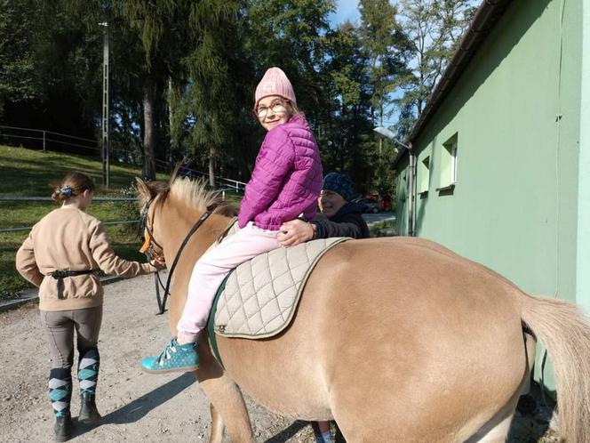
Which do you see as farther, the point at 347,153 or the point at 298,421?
the point at 347,153

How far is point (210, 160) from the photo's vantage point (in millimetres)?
28312

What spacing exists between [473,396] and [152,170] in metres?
13.8

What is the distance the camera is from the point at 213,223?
2.92 metres

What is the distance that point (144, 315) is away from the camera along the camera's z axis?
6039 mm

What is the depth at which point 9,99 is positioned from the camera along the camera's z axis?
25688mm

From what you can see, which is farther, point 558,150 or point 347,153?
point 347,153

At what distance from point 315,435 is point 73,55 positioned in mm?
15409

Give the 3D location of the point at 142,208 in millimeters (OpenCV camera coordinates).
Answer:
(-1304, -110, 3359)

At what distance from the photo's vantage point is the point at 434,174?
9188 millimetres

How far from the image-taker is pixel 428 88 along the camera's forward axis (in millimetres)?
31344

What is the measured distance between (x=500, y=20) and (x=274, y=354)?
484cm

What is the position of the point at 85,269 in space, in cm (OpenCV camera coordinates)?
(-166, 38, 311)

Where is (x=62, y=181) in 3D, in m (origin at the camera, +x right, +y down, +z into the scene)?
(-1.88, -0.32, 3.18)

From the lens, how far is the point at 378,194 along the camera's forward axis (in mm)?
41938

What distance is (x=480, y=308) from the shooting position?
5.00ft

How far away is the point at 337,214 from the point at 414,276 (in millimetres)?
1353

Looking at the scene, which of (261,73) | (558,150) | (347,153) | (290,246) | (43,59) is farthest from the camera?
(347,153)

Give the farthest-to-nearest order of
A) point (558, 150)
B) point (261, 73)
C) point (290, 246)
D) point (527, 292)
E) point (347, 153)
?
point (347, 153)
point (261, 73)
point (527, 292)
point (558, 150)
point (290, 246)

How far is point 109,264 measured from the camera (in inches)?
121

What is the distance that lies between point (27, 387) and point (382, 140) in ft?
134

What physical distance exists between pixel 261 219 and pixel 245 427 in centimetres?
146

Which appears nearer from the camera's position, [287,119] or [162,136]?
[287,119]
